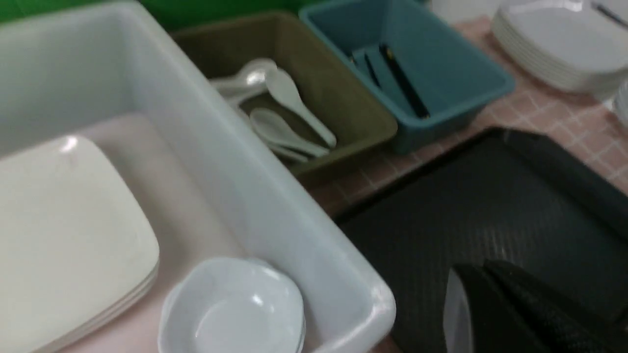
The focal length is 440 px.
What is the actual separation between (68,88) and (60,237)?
8.01 inches

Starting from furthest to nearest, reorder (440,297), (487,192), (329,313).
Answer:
(487,192) → (440,297) → (329,313)

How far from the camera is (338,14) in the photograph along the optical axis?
762 millimetres

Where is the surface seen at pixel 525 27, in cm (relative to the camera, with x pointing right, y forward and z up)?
(42.9, 91.5, 31.9)

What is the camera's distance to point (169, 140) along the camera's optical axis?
62.0cm

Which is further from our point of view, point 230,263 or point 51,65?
point 51,65

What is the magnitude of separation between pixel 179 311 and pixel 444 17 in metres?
0.87

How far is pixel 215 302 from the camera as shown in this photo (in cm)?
45.2

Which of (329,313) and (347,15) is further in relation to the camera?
(347,15)

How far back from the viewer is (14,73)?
52.9 cm

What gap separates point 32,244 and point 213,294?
216 mm

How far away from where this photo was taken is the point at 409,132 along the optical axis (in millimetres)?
611

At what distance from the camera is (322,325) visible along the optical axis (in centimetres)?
43.7

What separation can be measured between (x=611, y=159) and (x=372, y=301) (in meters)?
0.62

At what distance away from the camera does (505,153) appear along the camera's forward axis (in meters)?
0.73

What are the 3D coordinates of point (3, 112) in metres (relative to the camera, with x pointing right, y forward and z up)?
(-0.389, 0.553, 0.087)

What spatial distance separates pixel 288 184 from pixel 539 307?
34.0cm

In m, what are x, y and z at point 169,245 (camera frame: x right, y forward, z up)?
(-0.175, 0.528, -0.075)

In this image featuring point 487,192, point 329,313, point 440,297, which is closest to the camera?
point 329,313

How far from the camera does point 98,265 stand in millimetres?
486

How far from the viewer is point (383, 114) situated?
60.5 cm

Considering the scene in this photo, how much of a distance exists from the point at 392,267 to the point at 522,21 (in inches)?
26.55

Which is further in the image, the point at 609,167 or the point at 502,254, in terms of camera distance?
the point at 609,167
